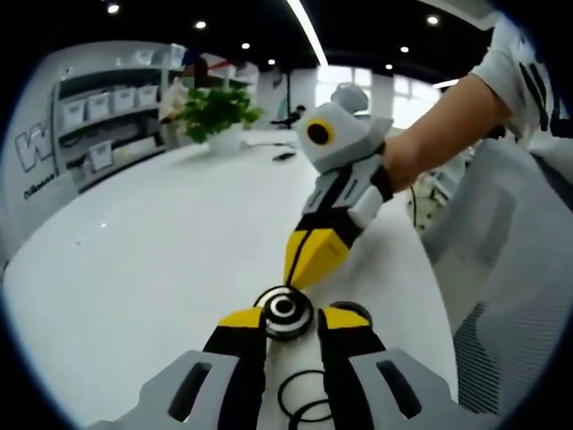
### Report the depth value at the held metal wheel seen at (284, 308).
Depth: 5.3 inches.

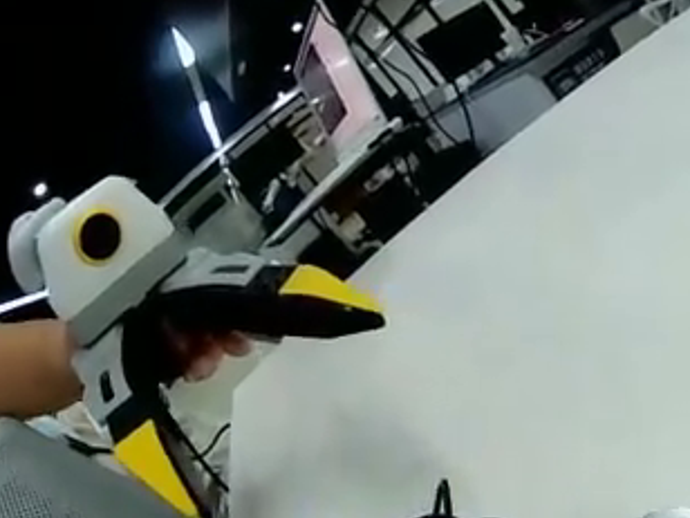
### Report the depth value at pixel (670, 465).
Depth: 4.2 inches.

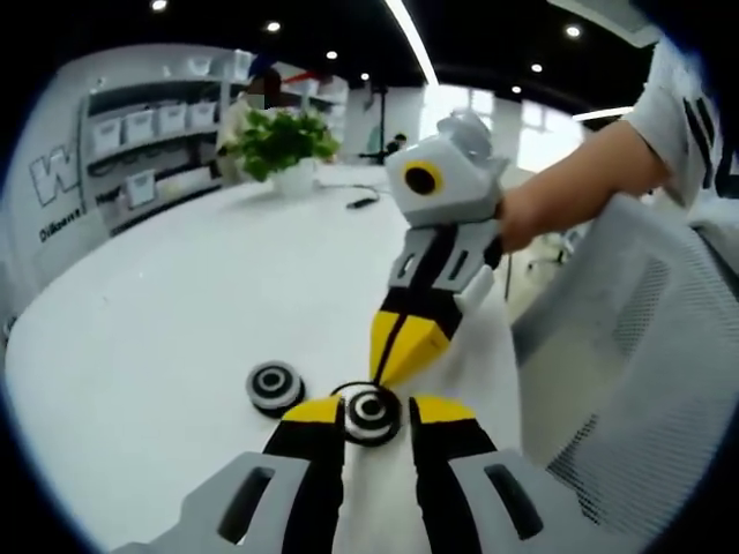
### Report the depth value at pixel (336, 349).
Depth: 8.4 inches.

